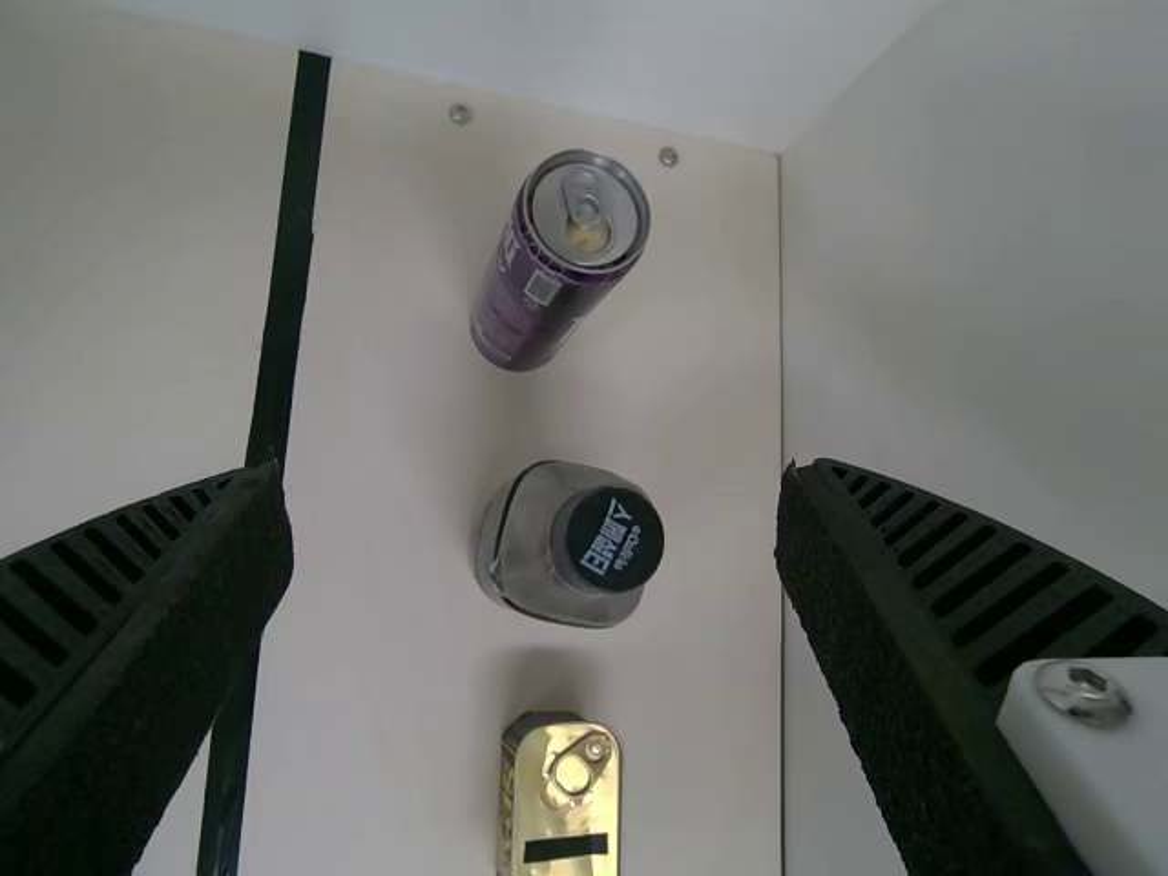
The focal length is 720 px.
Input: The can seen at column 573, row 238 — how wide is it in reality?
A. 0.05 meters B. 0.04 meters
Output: A.
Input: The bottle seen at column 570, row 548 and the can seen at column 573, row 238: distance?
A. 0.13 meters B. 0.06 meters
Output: A.
